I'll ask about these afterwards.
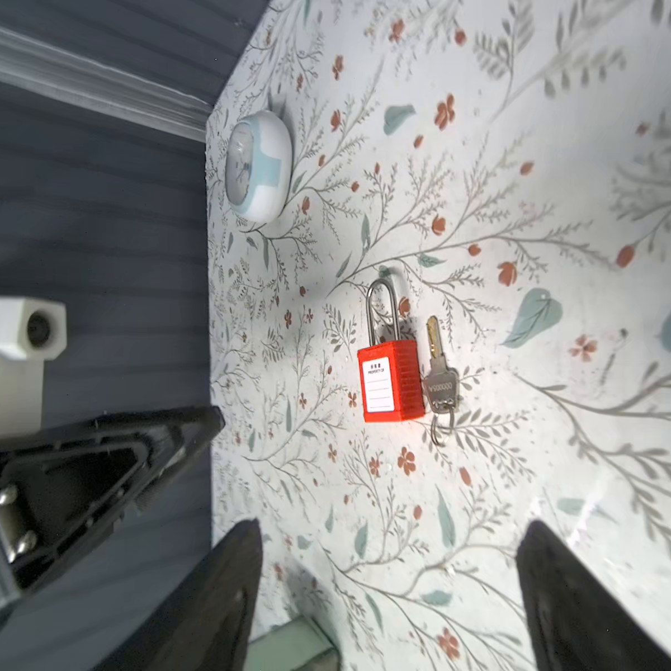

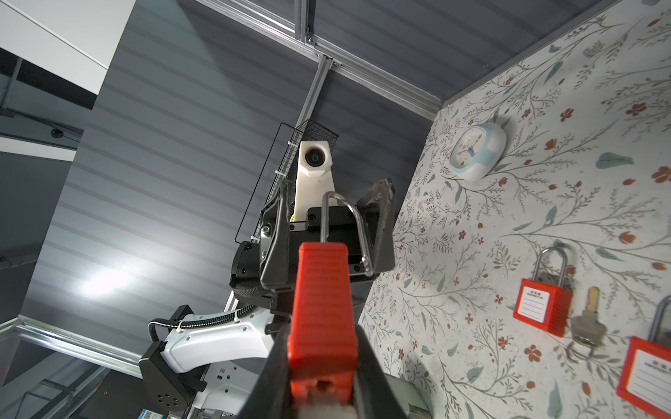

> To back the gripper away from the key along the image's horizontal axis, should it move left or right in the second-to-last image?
left
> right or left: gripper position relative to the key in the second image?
left
